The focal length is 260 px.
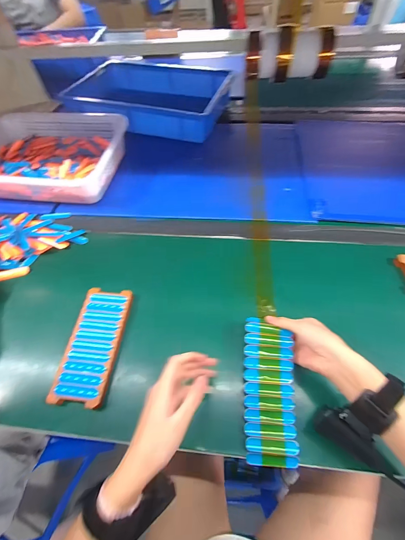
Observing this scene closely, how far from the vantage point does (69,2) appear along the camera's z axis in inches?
47.05

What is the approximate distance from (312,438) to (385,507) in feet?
2.615

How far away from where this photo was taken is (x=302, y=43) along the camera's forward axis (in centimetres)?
55.3

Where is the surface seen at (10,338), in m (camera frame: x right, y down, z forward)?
(-0.319, 0.113, 0.424)

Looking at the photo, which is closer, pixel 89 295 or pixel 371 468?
pixel 371 468

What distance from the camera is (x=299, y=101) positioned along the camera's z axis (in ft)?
3.854

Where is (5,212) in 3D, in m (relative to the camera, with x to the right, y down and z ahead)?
(-0.461, -0.136, 0.601)

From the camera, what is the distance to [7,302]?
447 mm

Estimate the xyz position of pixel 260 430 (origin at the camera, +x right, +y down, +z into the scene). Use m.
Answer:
(0.072, 0.199, 0.319)

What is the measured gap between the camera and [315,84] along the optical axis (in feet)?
3.731

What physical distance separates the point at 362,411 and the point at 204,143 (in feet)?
2.186

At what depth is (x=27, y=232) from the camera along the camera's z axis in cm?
50.5

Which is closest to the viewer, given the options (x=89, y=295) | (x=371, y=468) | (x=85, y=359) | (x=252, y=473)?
(x=371, y=468)

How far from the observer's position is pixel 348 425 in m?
0.298

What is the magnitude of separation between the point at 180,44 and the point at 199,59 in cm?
9.9

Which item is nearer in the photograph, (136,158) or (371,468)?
(371,468)

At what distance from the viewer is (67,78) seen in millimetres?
808

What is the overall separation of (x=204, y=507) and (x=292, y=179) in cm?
69.3

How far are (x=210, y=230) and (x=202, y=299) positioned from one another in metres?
0.174

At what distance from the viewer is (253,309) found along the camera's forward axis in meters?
0.428

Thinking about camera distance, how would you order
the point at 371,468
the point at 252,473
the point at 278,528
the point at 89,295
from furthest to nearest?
the point at 252,473 > the point at 278,528 > the point at 89,295 > the point at 371,468

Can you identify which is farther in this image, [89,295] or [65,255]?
[65,255]

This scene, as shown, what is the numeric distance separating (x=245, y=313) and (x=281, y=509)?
40.7 centimetres
